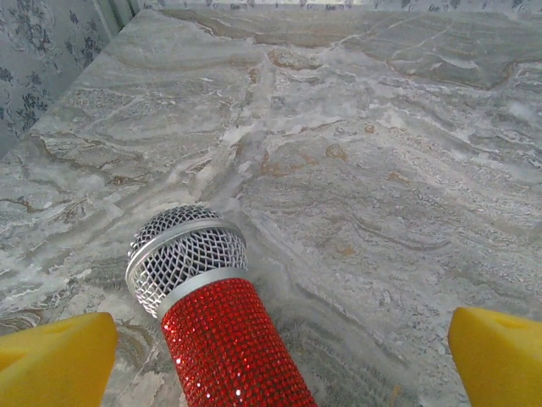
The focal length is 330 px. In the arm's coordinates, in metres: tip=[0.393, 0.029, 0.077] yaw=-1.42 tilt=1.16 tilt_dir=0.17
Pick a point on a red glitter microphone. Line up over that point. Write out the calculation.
Red glitter microphone: pixel (229, 339)
Where the gripper would land: (282, 355)
Gap right in the image ≈ -0.018 m
Gap up in the image ≈ 0.004 m
Image right, in the arm's axes = (cos(yaw), sin(yaw)) = (cos(-1.42), sin(-1.42)) = (0.150, -0.989)
Image up, in the arm's axes = (-sin(yaw), cos(yaw)) = (0.989, 0.150)
Move = gap right × image right + gap up × image up = -0.018 × (0.150, -0.989) + 0.004 × (0.989, 0.150) = (0.001, 0.018) m
Target = tip + move = (0.393, 0.029) + (0.001, 0.018) = (0.394, 0.047) m
Length of the move = √(0.001² + 0.018²) = 0.018 m
Lined up before moving (within 0.02 m)? 0.018 < 0.02, so yes
